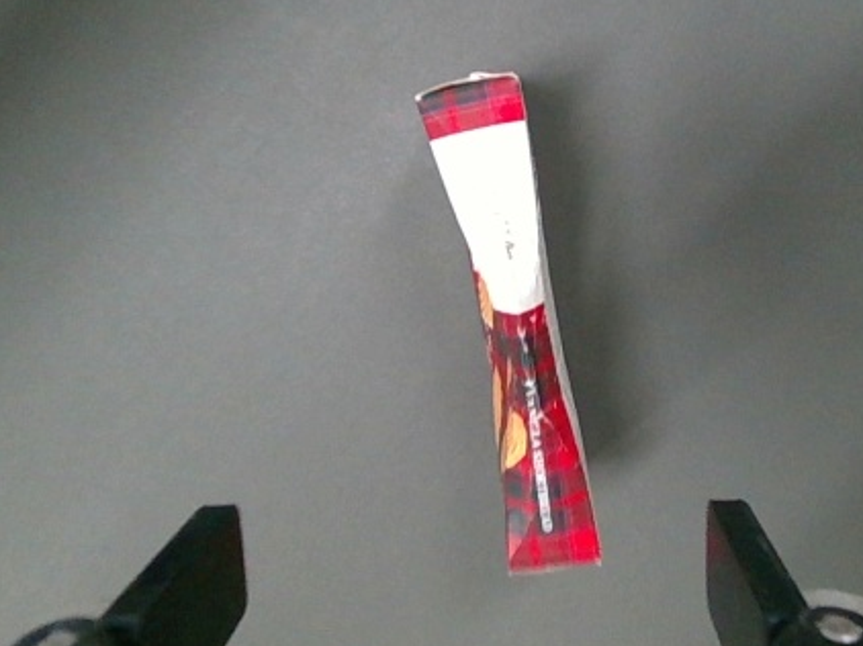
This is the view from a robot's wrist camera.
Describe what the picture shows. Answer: A dented red plaid and white package lies on a plain grey surface, with two black gripper fingers at the bottom corners of the view.
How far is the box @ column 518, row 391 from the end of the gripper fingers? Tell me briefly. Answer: roughly 156 millimetres
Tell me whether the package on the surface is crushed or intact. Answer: It is crushed, pinched in around the middle.
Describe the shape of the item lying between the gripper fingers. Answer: It is long and narrow, with a pinched middle and wider ends.
